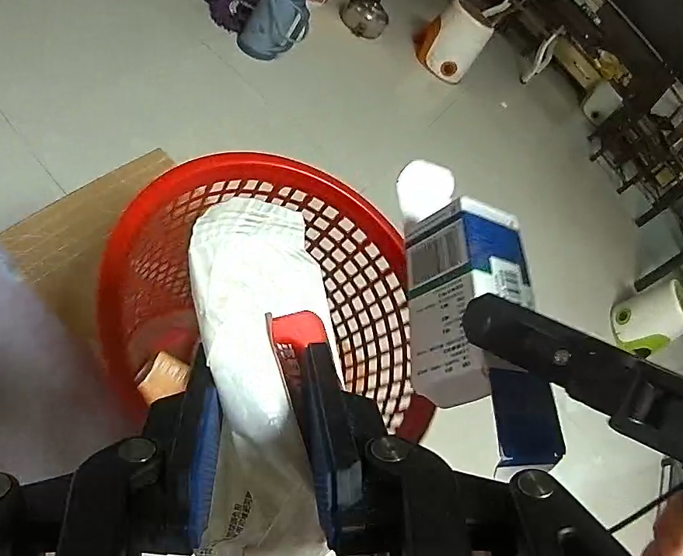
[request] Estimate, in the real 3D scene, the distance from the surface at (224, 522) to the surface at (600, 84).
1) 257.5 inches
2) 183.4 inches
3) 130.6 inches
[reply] 2) 183.4 inches
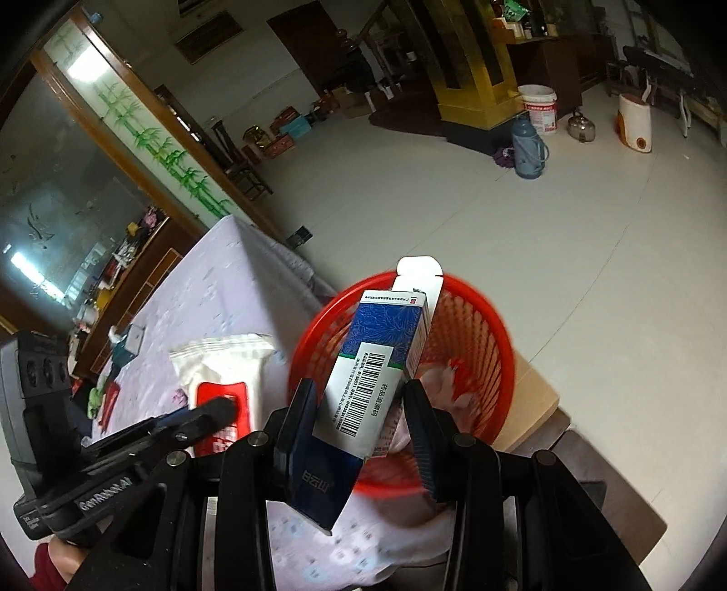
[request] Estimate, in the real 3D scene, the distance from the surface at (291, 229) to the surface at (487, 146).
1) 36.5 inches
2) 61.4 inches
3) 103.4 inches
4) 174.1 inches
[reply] 2) 61.4 inches
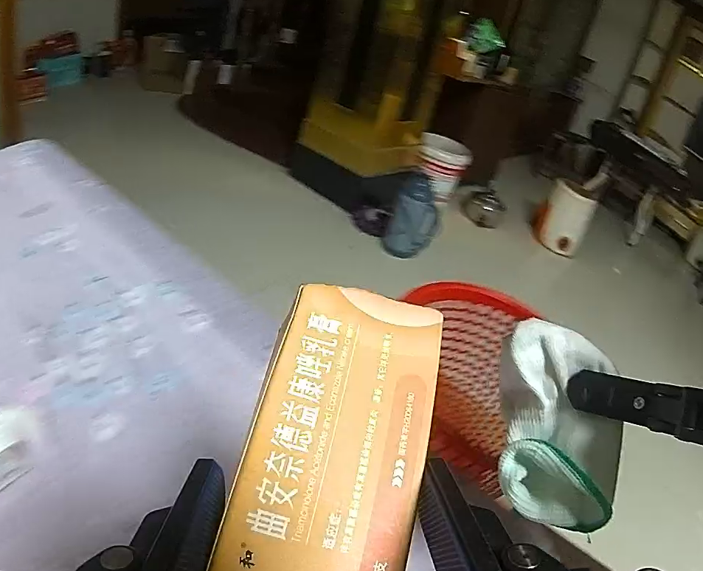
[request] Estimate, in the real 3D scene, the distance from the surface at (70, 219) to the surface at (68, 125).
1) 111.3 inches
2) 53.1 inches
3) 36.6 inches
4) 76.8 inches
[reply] 1) 111.3 inches
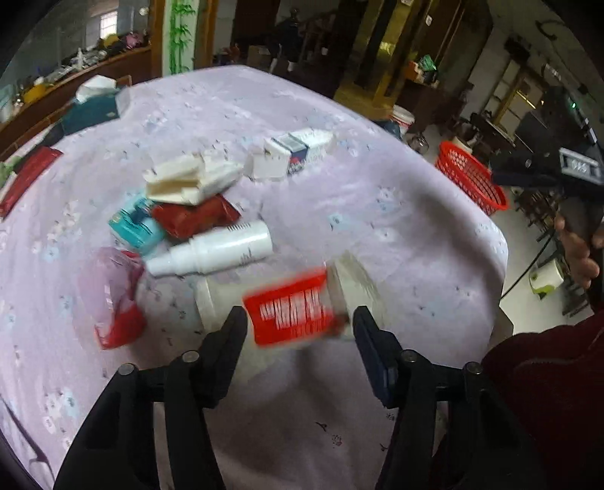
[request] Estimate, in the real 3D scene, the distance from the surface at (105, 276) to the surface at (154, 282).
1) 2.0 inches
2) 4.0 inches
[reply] 1) 2.0 inches
